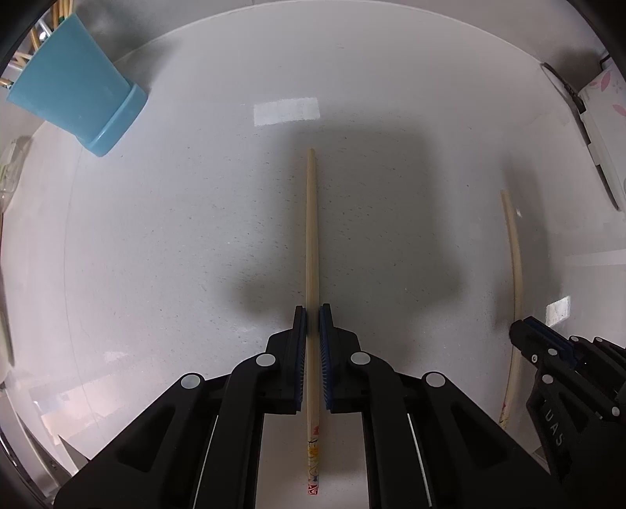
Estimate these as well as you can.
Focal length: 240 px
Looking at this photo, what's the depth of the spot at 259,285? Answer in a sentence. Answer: The z-distance from the camera to the spot at 259,285 is 13.4 centimetres.
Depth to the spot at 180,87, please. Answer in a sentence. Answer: In this image, the depth of the spot at 180,87 is roughly 14.9 centimetres.
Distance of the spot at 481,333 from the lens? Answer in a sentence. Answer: From where the picture was taken, the spot at 481,333 is about 12.6 centimetres away.
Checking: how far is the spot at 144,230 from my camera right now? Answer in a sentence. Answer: Looking through the camera, the spot at 144,230 is about 13.9 centimetres away.
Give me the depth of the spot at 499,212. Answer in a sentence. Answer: The distance between the lens and the spot at 499,212 is 13.2 centimetres.
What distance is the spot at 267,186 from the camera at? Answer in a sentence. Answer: From the lens, the spot at 267,186 is about 13.8 centimetres away.
